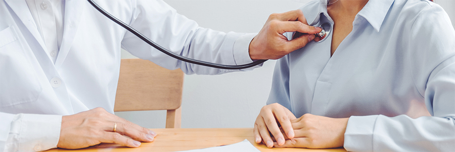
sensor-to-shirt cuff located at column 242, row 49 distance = 0.701 m.
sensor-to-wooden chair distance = 0.970 m.
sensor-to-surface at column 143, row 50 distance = 0.805 m.
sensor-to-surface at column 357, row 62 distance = 0.538 m.
